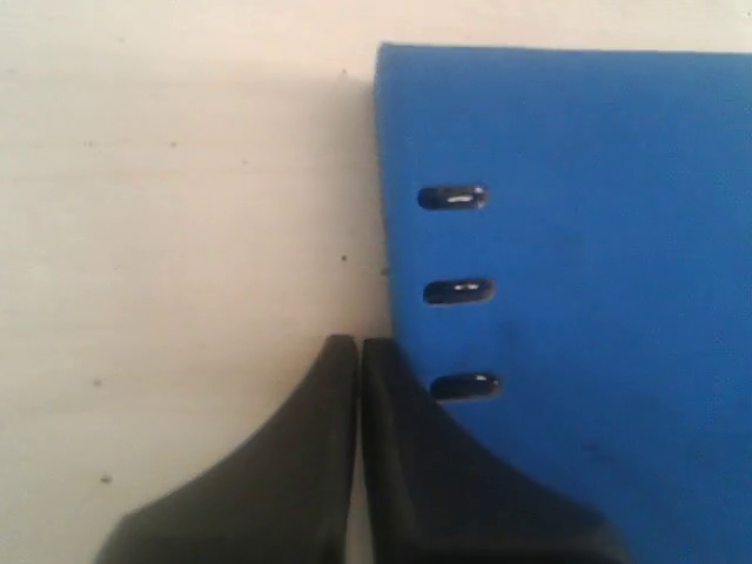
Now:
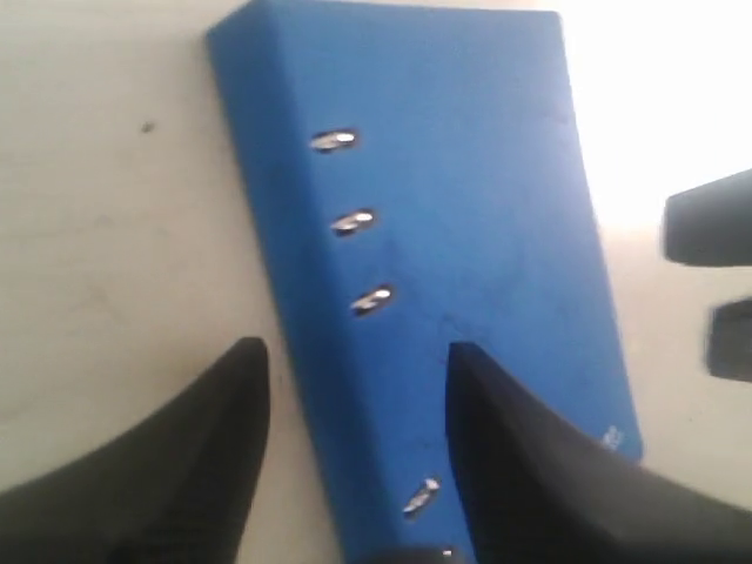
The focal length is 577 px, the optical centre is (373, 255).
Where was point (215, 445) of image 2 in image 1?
on the gripper
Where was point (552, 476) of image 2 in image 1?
on the gripper
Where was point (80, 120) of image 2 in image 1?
hidden
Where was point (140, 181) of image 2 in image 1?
hidden
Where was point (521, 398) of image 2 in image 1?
on the gripper
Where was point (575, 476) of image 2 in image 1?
on the gripper
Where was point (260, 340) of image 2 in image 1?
on the gripper
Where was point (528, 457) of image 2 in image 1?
on the gripper
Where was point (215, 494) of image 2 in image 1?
on the gripper
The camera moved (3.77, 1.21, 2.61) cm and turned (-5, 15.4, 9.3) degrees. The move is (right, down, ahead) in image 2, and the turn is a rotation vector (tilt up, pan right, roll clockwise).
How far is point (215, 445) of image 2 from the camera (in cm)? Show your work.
Same point in image 1: it moves with the camera, so can't triangulate
Depth by eye ≈ 7.9 cm
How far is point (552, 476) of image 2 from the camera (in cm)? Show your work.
Same point in image 1: it moves with the camera, so can't triangulate
Depth by eye ≈ 7.0 cm
